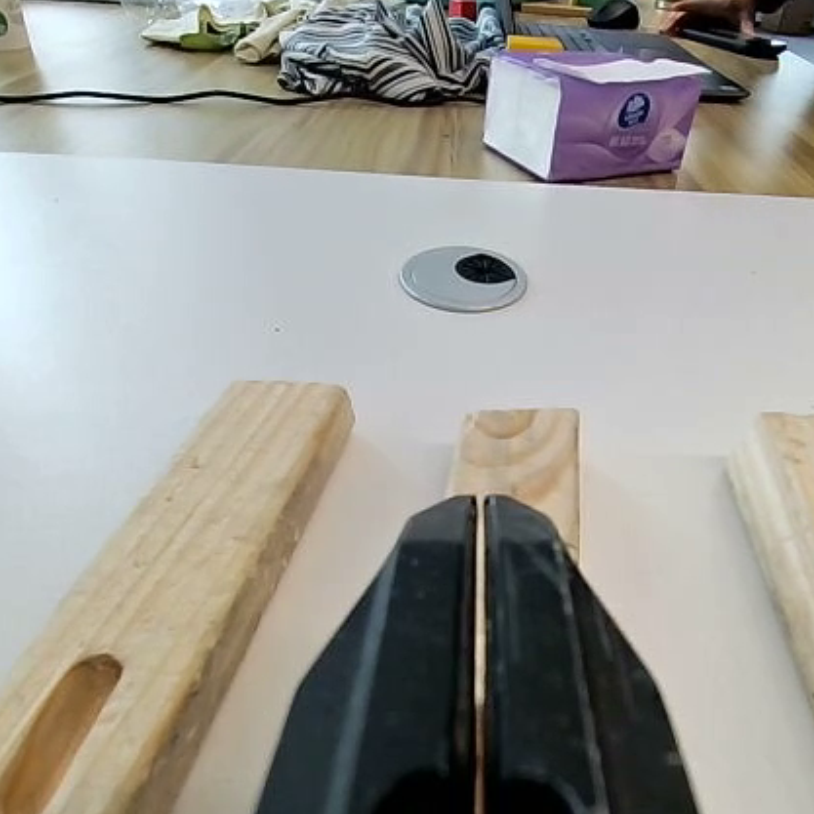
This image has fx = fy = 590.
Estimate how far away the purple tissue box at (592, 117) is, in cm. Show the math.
Physical size: about 15.3 cm
Edge pixels: (485, 115), (692, 119)
Size in the image = sqrt((692 - 485)^2 + (119 - 115)^2) = 207 px
Depth = focal length * physical size / size in the image = 590 * 15.3 / 207 = 43.6 cm
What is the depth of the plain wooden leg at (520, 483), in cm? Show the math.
Physical size: about 3.1 cm
Edge pixels: (447, 483), (578, 483)
Size in the image = 578 - 447 = 131 px
Depth = focal length * physical size / size in the image = 590 * 3.1 / 131 = 14.0 cm
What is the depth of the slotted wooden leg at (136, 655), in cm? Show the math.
Physical size: about 4.1 cm
Edge pixels: (61, 602), (215, 711)
Size in the image = sqrt((215 - 61)^2 + (711 - 602)^2) = 189 px
Depth = focal length * physical size / size in the image = 590 * 4.1 / 189 = 12.8 cm
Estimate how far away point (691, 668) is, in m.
0.143
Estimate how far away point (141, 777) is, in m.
0.103
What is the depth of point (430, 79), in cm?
53.7
